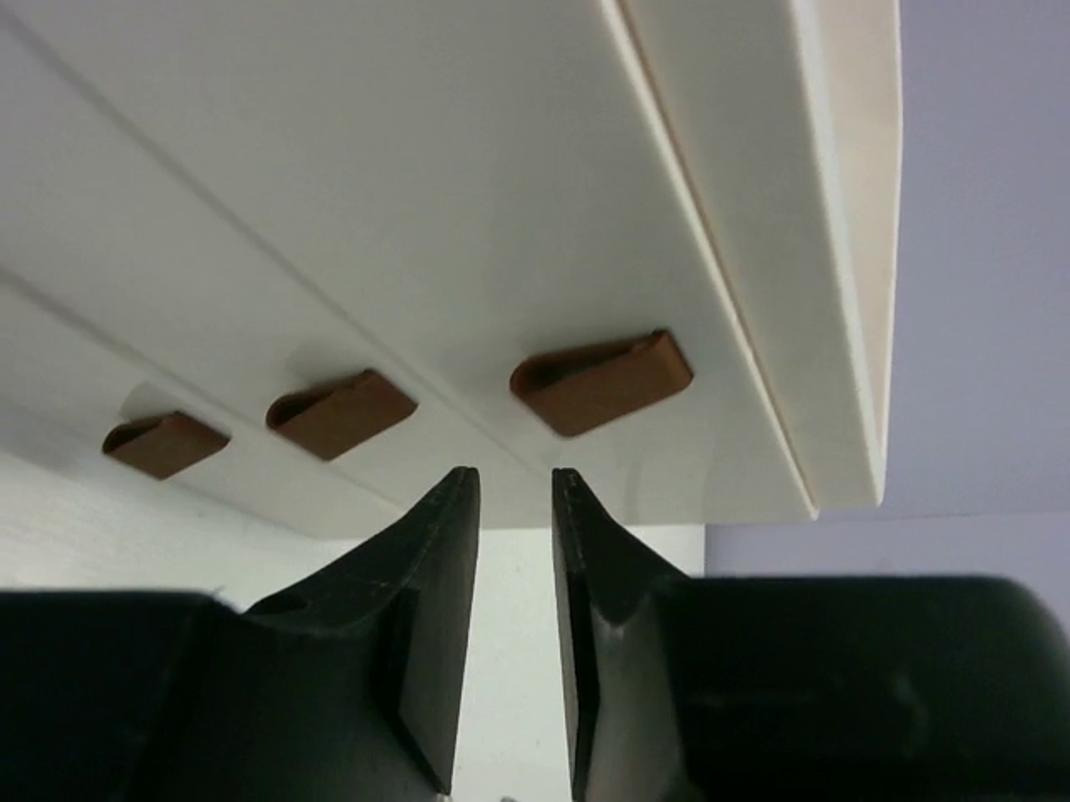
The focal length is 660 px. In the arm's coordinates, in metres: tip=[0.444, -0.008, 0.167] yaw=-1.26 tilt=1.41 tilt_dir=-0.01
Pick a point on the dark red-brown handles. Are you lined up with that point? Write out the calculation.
Dark red-brown handles: at (599, 381)
Going straight down, the gripper lands at: (88, 532)
Gap right in the picture ~ -0.007 m (as if seen from straight overhead; perspective puts the point's pixel right of the landing spot)
Gap up in the picture ~ 0.017 m
Picture right, in the arm's axes = (cos(yaw), sin(yaw)) = (cos(-1.26), sin(-1.26)) = (0.306, -0.952)
Picture up, in the arm's axes = (-sin(yaw), cos(yaw)) = (0.952, 0.306)
Move = gap right * picture right + gap up * picture up = -0.007 * (0.306, -0.952) + 0.017 * (0.952, 0.306) = (0.014, 0.012) m
New position = tip + move = (0.444, -0.008) + (0.014, 0.012) = (0.458, 0.004) m
Length of the move = sqrt(0.014**2 + 0.012**2) = 0.018 m
Lined up (within 0.02 m)? 0.018 < 0.02, so yes
